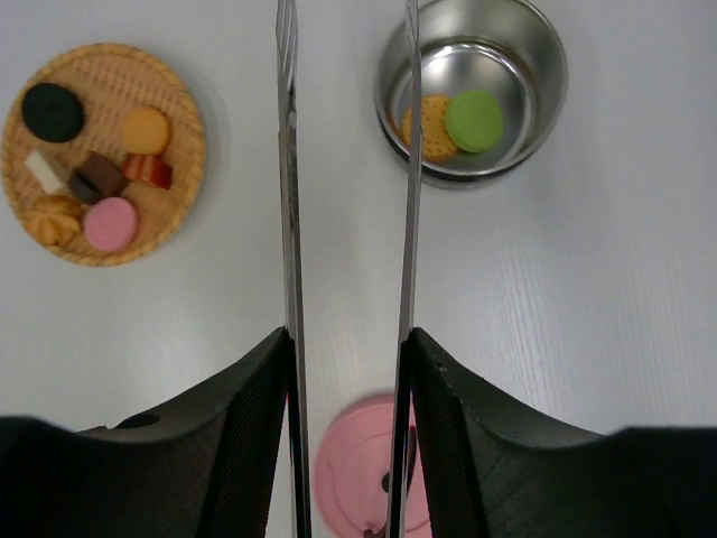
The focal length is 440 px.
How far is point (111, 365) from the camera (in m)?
0.368
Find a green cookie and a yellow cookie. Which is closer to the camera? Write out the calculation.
Green cookie: pixel (474, 117), depth ≈ 30.8 cm
Yellow cookie: pixel (146, 129), depth ≈ 34.1 cm
Compare the depths: 30.8 < 34.1
Closer: green cookie
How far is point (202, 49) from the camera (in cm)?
35.5
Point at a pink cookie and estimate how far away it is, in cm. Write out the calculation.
Pixel: (110, 224)
Edge pixels: (87, 237), (136, 212)
Size in the image = √((136 - 87)² + (237 - 212)²) = 55 px
True size ≈ 4.5 cm
Distance from the camera = focal length · true size / size in the image = 440 · 4.5 / 55 = 36.0 cm
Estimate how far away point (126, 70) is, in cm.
34.7
